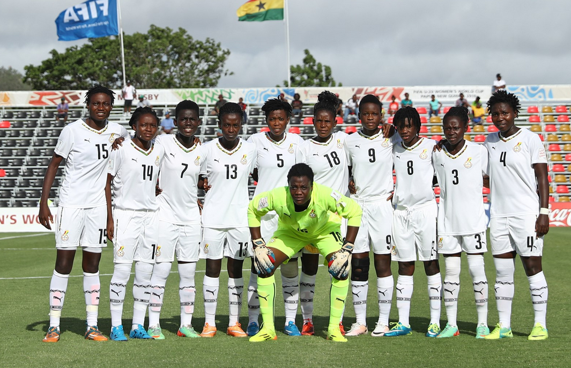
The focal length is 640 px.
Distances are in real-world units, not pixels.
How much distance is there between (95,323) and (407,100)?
24587 millimetres

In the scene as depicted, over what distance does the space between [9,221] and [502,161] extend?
811 inches

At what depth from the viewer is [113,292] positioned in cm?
664

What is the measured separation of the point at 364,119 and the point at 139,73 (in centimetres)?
4695

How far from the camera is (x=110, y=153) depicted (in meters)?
6.67

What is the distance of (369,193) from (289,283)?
1.30 meters

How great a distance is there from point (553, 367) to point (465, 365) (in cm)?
71

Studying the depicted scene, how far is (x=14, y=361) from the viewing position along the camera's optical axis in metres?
5.53

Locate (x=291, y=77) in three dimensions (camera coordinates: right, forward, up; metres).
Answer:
(0.56, 60.91, 10.09)

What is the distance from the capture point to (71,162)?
6625 mm

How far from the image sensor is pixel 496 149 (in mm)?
6746

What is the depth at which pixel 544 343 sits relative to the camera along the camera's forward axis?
6.25m

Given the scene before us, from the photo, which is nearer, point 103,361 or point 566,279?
point 103,361

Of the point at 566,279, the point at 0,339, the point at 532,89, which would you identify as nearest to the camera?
the point at 0,339

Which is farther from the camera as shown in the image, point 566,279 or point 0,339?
point 566,279

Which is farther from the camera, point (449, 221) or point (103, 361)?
point (449, 221)

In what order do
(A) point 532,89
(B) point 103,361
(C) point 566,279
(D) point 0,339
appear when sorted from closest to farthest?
(B) point 103,361, (D) point 0,339, (C) point 566,279, (A) point 532,89

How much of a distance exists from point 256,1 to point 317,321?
26284mm

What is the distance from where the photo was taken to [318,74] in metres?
59.6

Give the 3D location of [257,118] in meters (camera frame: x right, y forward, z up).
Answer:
(-1.35, 30.42, 3.09)

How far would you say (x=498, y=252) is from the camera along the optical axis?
21.9ft

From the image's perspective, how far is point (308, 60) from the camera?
59.2 meters

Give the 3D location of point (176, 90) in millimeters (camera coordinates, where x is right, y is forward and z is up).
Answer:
(-5068, 29906, 4356)
